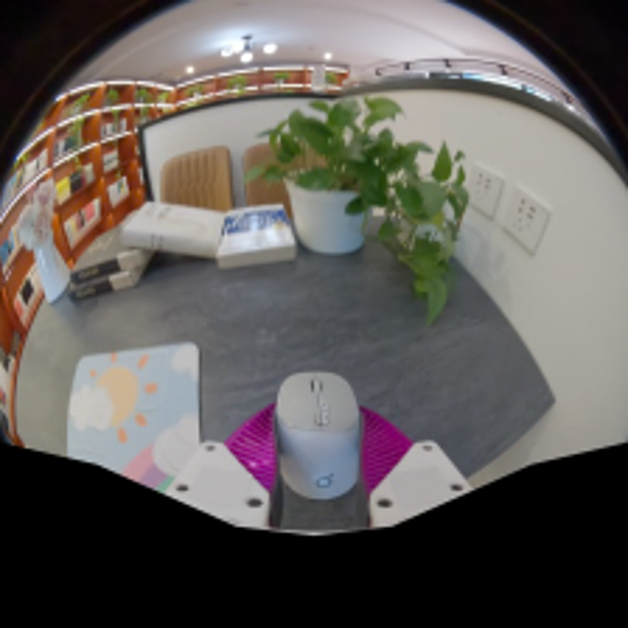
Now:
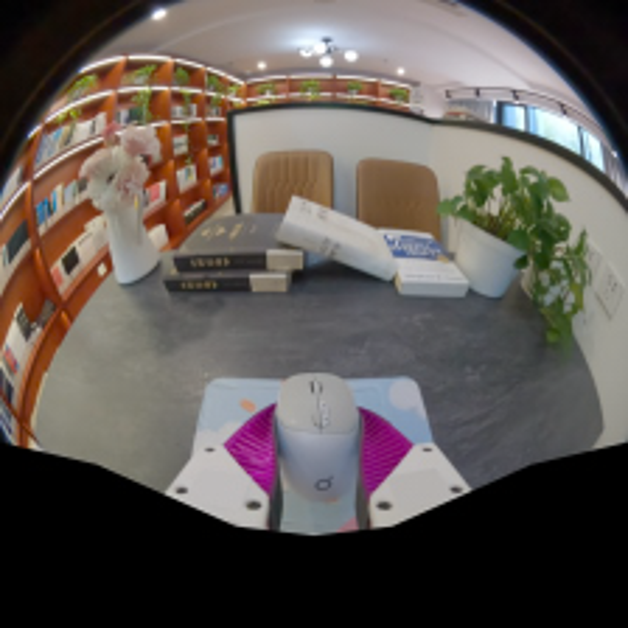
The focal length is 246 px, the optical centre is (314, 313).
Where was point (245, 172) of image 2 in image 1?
[155, 179]
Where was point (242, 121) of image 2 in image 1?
[151, 133]
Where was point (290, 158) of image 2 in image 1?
[191, 158]
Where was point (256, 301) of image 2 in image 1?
[115, 297]
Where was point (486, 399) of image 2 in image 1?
[277, 362]
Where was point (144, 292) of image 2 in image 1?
[61, 306]
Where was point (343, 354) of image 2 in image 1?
[152, 329]
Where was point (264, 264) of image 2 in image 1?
[118, 266]
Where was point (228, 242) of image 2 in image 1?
[101, 253]
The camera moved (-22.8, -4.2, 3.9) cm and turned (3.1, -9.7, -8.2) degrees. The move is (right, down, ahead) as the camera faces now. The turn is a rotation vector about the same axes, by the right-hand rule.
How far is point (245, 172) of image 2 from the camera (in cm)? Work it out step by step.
Match in image 1: (155, 179)
Lens distortion: too large to triangulate
Estimated depth ≈ 120.4 cm
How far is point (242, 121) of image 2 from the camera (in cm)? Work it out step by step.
Match in image 1: (151, 133)
Lens distortion: too large to triangulate
Estimated depth ≈ 99.0 cm
